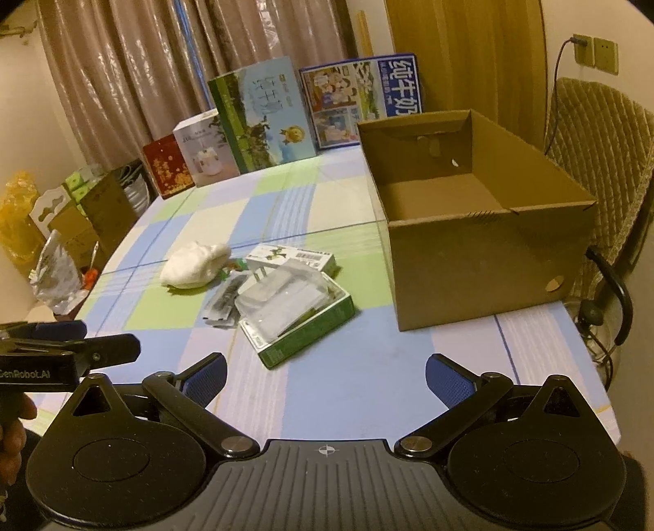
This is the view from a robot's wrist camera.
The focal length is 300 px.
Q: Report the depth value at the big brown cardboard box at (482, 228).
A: 220 millimeters
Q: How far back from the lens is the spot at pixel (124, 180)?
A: 1342 millimeters
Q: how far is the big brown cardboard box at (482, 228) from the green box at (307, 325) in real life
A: 191 millimeters
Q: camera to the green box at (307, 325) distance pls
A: 310 millimeters
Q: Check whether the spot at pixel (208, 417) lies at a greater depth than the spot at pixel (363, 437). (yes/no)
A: No
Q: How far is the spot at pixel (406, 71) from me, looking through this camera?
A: 577 millimeters
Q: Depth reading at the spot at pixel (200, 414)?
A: 66 millimeters
